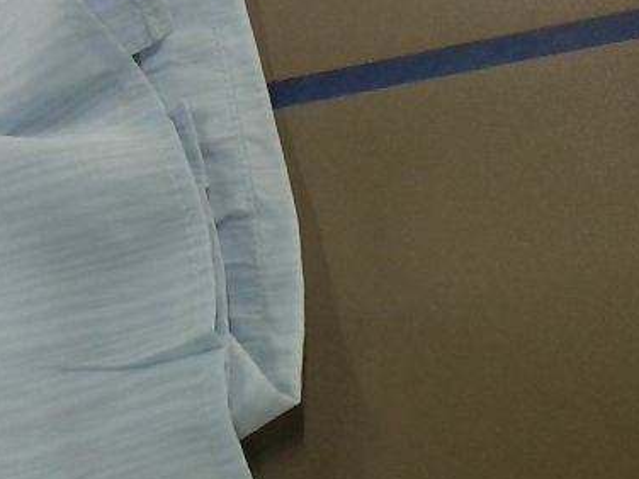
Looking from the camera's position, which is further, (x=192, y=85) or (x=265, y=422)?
(x=192, y=85)

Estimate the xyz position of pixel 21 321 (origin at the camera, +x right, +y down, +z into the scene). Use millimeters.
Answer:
(-97, 27, 267)

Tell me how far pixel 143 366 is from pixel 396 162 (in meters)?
0.103

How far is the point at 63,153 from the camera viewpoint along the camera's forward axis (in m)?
0.280

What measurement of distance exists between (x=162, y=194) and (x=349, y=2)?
0.091 metres

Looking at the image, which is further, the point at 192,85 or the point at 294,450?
the point at 192,85

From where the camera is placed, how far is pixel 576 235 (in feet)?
0.769

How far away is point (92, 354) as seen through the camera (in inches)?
10.09

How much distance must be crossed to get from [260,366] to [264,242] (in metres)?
0.040

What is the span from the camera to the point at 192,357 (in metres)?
0.245

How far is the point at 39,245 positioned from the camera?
0.893 feet

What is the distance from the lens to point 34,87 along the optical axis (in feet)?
0.965

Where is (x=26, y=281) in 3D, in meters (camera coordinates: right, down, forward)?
(-0.096, 0.014, 0.271)

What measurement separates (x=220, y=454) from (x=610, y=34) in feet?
0.590

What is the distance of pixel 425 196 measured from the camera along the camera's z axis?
25.0 centimetres

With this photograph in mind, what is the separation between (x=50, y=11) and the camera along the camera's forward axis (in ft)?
0.992

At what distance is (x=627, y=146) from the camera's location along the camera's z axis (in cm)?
23.8

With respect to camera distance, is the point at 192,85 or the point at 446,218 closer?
the point at 446,218

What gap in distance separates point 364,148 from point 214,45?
67 millimetres

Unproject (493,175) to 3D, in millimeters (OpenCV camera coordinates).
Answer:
(55, -20, 246)

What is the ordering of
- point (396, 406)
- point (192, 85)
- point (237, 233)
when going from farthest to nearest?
1. point (192, 85)
2. point (237, 233)
3. point (396, 406)

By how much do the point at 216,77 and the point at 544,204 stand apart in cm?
12.0

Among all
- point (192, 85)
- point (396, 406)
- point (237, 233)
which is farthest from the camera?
point (192, 85)
